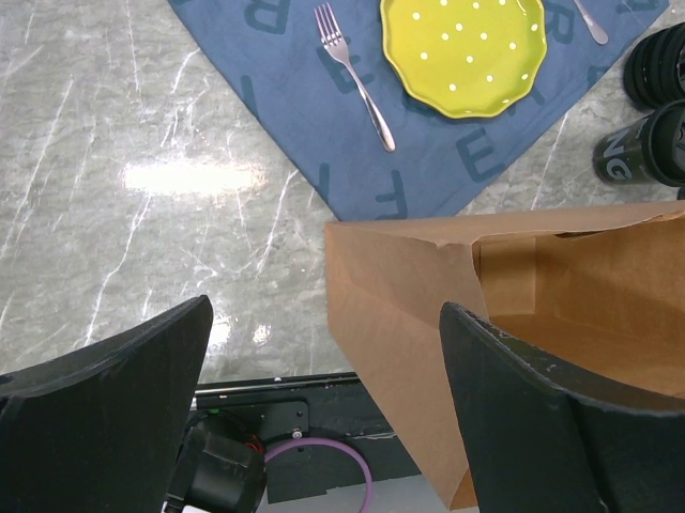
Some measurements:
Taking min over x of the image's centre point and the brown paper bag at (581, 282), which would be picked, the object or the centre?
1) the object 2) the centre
2) the centre
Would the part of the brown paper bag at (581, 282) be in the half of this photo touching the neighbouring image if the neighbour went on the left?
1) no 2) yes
1) no
